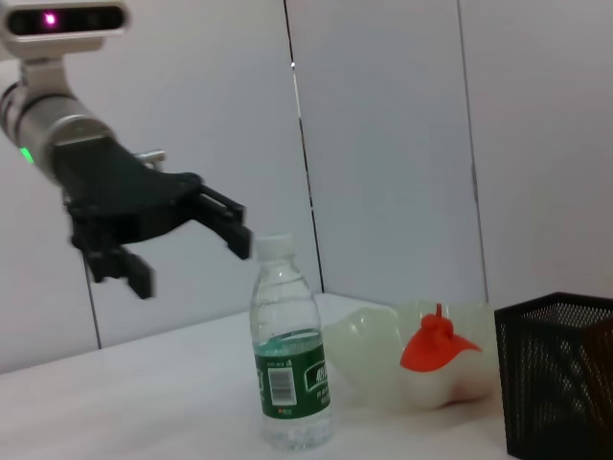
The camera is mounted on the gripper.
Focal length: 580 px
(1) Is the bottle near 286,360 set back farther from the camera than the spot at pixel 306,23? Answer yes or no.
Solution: no
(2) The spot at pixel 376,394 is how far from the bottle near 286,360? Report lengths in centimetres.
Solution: 14.0 centimetres
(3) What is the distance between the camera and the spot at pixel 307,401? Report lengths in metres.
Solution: 0.472 metres
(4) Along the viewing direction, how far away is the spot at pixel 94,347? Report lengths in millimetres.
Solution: 888 millimetres
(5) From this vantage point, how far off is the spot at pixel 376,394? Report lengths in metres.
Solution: 0.565 metres
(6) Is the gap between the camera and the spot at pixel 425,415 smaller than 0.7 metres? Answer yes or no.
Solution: yes
